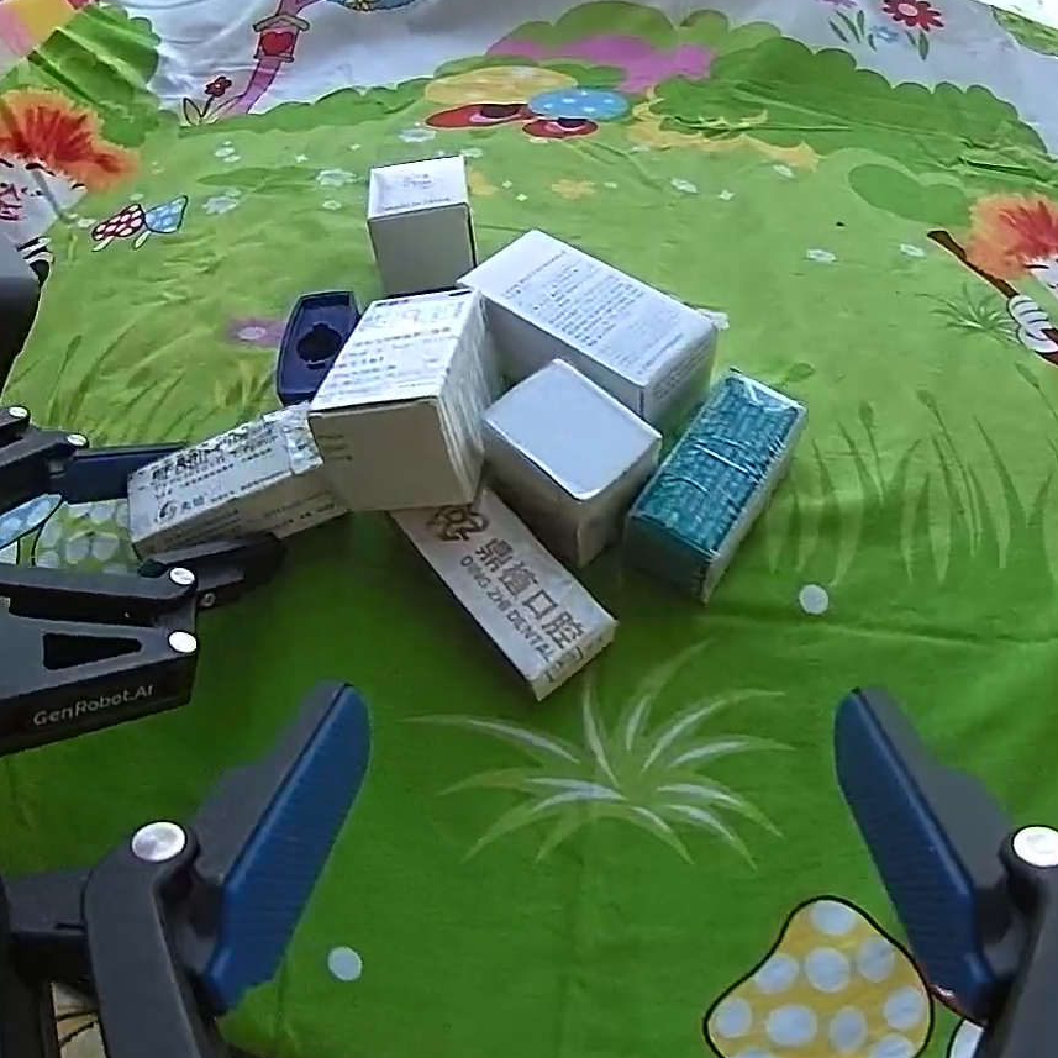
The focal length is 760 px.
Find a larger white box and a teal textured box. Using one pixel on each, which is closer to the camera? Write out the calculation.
Larger white box: at (605, 325), depth ≈ 24.3 cm
Teal textured box: at (716, 485), depth ≈ 22.1 cm
Depths: 22.1 < 24.3
Closer: teal textured box
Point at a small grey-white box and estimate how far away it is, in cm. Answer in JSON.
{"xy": [574, 454], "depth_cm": 21.1}
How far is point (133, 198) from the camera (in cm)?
34.8
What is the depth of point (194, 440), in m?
0.26
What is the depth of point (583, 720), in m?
0.21
